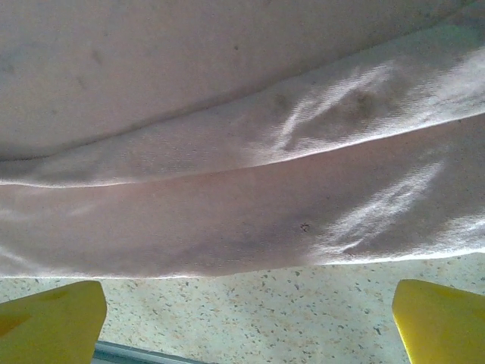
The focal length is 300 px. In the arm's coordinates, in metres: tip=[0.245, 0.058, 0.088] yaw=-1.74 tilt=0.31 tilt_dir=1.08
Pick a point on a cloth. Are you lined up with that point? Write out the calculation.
Cloth: at (351, 162)
Spot straight below the gripper: (288, 199)
Gap right in the image ≈ 0.029 m
Gap up in the image ≈ 0.024 m
Image right, in the arm's axes = (cos(yaw), sin(yaw)) = (cos(-1.74), sin(-1.74)) = (-0.168, -0.986)
Image up, in the arm's axes = (-sin(yaw), cos(yaw)) = (0.986, -0.168)
Move = gap right × image right + gap up × image up = 0.029 × (-0.168, -0.986) + 0.024 × (0.986, -0.168) = (0.019, -0.033) m
Target = tip + move = (0.245, 0.058) + (0.019, -0.033) = (0.264, 0.025) m
Distance to move = √(0.019² + (-0.033)²) = 0.038 m
Lined up (within 0.02 m)? 0.038 ≥ 0.02, so no
